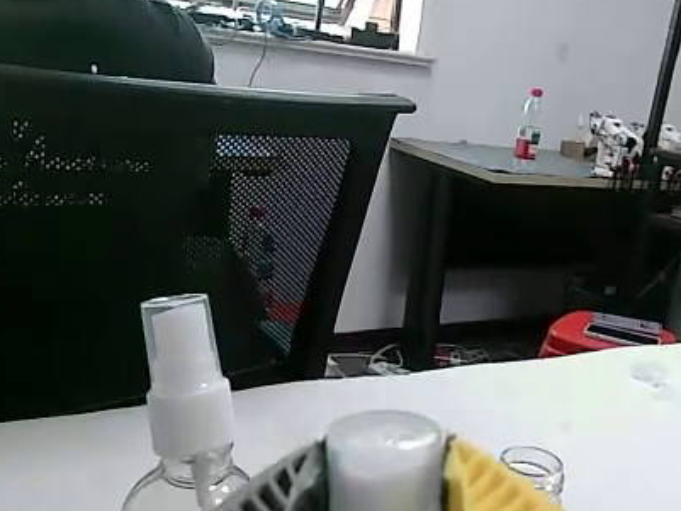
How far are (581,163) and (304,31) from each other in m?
0.962

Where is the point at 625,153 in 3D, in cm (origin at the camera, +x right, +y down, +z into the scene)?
(84.9, -30.5, 224.2)

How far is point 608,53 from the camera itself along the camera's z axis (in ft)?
8.963

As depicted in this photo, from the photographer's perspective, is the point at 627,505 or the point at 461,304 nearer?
the point at 627,505

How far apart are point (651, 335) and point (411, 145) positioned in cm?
93.8

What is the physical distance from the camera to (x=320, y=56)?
238.2 centimetres

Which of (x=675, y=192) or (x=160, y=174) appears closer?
(x=160, y=174)

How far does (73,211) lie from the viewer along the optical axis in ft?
1.894

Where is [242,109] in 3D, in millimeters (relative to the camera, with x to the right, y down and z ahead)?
(-69, -104, 566)

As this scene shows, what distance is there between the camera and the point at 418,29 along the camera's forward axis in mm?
2472

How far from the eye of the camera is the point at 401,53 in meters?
2.457

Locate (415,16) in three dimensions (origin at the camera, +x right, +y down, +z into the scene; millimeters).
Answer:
(239, -756, 2473)

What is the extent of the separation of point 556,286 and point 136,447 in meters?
2.452

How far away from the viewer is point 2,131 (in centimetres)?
51.8

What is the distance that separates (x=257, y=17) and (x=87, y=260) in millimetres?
1890

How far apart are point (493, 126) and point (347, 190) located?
2.072 m

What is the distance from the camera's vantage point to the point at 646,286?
2.334m

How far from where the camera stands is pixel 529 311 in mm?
2736

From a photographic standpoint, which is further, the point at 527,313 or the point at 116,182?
the point at 527,313

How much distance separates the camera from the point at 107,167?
0.557 meters

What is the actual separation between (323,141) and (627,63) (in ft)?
8.031
